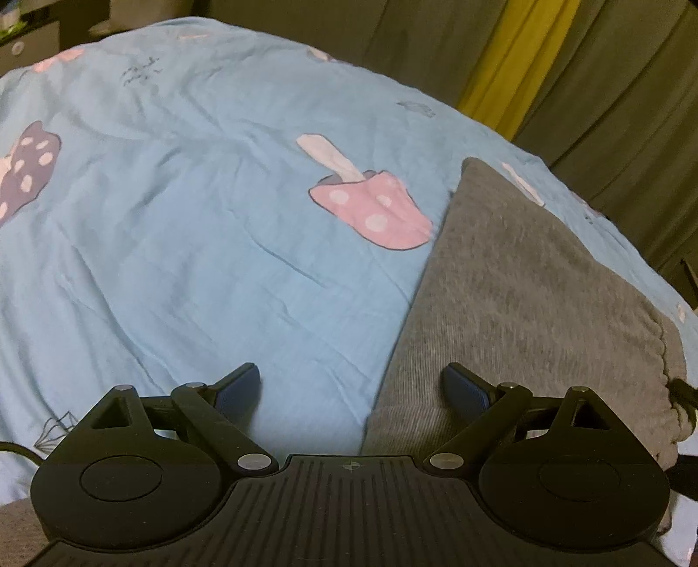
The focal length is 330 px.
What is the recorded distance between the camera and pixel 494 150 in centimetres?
48.7

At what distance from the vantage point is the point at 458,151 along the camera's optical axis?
0.412 meters

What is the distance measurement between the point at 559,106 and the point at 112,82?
4.611ft

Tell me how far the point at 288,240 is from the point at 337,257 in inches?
1.48

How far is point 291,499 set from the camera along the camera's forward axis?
0.050 m

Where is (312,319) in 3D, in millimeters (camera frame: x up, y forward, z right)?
(-22, 201, -25)

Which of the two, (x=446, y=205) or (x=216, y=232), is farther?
(x=446, y=205)

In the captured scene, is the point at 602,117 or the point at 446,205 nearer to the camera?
the point at 446,205

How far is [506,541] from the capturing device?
36 mm

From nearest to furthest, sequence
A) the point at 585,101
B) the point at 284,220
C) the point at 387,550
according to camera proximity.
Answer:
the point at 387,550, the point at 284,220, the point at 585,101

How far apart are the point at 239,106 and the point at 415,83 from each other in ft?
3.653

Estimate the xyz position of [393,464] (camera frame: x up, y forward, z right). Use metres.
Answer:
(-0.038, 0.061, 0.009)

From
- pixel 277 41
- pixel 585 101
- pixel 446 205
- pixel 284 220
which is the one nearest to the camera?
pixel 284 220

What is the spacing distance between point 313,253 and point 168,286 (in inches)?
4.05

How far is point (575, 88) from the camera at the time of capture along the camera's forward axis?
87.1cm

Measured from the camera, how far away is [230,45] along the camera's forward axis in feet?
1.367

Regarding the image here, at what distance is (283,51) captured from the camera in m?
0.467

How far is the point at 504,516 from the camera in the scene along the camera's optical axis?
41 millimetres

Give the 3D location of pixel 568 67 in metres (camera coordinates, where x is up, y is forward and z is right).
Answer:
(0.834, 0.824, 0.831)

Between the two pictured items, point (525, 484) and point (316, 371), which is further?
point (316, 371)

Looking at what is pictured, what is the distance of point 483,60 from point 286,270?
124.9 centimetres

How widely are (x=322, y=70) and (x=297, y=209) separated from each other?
1.198 feet

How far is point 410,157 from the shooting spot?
13.94 inches
